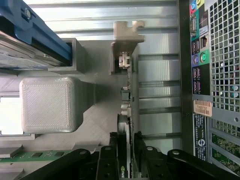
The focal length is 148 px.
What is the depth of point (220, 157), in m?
0.203
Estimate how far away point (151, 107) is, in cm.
22.1
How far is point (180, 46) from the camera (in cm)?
20.1
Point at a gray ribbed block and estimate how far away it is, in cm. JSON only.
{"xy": [49, 105], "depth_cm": 7.1}
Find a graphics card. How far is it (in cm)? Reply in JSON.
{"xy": [126, 125], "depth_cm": 13.6}
